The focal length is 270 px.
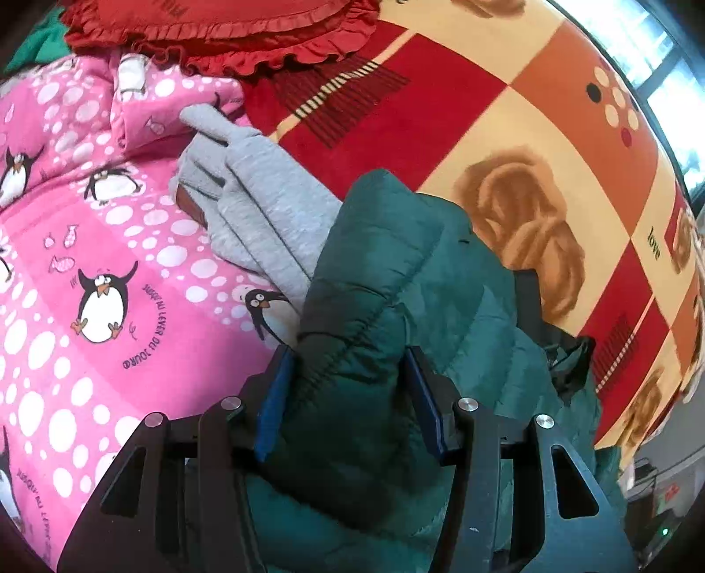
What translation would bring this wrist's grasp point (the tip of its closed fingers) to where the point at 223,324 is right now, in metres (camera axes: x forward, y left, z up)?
(0.017, 0.074, 0.014)

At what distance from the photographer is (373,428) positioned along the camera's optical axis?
9.9 cm

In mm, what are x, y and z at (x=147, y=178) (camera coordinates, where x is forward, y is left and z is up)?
(174, 175, 96)

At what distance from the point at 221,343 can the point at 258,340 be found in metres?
0.023

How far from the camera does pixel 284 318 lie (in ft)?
0.575

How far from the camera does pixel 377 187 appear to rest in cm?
14.2

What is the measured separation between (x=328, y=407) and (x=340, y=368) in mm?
17

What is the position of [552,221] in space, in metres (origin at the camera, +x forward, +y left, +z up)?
(0.221, -0.216, 0.072)

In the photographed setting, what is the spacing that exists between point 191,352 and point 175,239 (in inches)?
3.45

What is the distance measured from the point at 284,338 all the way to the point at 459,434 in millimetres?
122

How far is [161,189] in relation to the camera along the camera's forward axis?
179mm

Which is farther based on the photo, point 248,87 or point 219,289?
point 248,87

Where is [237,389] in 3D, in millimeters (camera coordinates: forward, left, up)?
(126, 58, -53)

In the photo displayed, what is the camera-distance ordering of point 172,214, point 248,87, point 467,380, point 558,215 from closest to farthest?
point 467,380, point 172,214, point 248,87, point 558,215

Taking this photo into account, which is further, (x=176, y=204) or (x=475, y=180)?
(x=475, y=180)

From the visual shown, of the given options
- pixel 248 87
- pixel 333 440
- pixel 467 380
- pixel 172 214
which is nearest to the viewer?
pixel 333 440

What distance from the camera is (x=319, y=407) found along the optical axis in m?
0.098

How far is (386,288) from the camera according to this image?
0.111 meters

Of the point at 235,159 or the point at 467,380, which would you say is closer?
the point at 467,380

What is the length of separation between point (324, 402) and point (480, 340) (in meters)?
0.096

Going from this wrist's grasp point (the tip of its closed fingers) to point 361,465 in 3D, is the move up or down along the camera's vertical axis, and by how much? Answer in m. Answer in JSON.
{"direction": "down", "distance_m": 0.038}

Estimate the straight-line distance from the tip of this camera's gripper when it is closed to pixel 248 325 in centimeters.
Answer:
6.7

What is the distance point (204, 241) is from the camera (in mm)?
180

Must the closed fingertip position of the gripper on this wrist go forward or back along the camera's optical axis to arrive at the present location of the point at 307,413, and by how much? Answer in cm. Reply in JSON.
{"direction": "back", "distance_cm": 3.3}

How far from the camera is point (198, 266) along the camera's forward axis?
163 millimetres

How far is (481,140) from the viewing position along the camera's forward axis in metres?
0.216

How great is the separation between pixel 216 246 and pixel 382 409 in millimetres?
144
